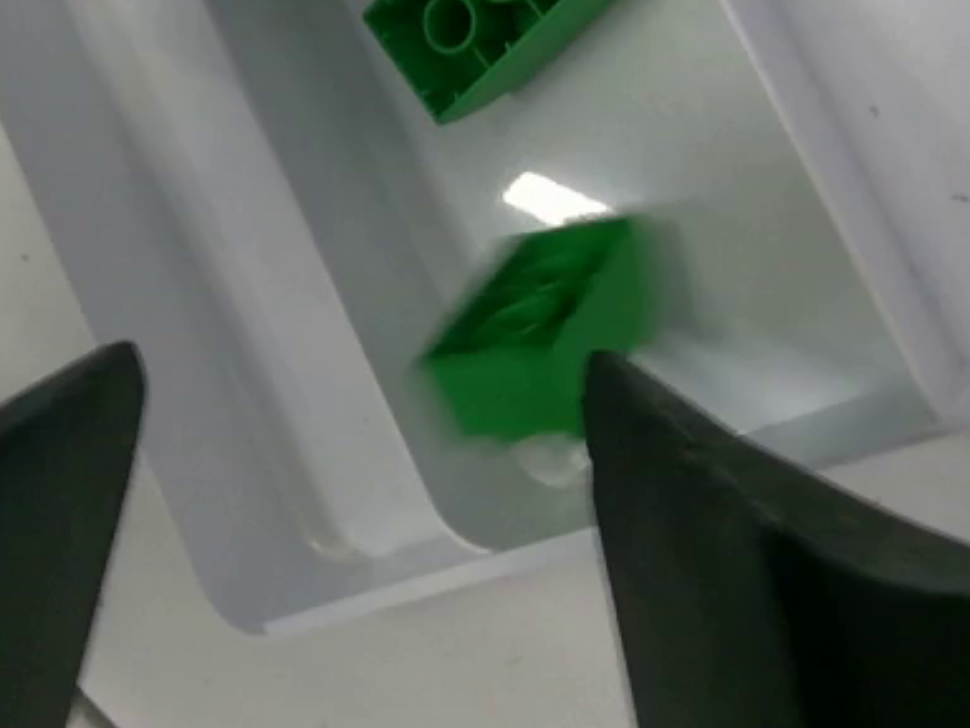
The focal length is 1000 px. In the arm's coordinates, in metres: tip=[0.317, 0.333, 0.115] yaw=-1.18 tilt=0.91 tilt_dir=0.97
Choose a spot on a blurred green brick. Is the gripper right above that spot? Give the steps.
Blurred green brick: at (539, 324)
Going straight down, the gripper lands at: (520, 312)
Offset right in the picture ≈ 0.003 m
Offset up in the picture ≈ -0.002 m
Picture right, in the arm's axes = (cos(yaw), sin(yaw)) = (cos(-1.18), sin(-1.18)) = (0.381, -0.925)
Picture up, in the arm's axes = (-sin(yaw), cos(yaw)) = (0.925, 0.381)
Move = offset right × picture right + offset up × picture up = 0.003 × (0.381, -0.925) + (-0.002) × (0.925, 0.381) = (-0.001, -0.004) m
Target = tip + move = (0.317, 0.333) + (-0.001, -0.004) = (0.316, 0.329) m
Distance to move = √((-0.001)² + (-0.004)²) = 0.004 m
Lined up (within 0.02 m)? 0.004 < 0.02, so yes
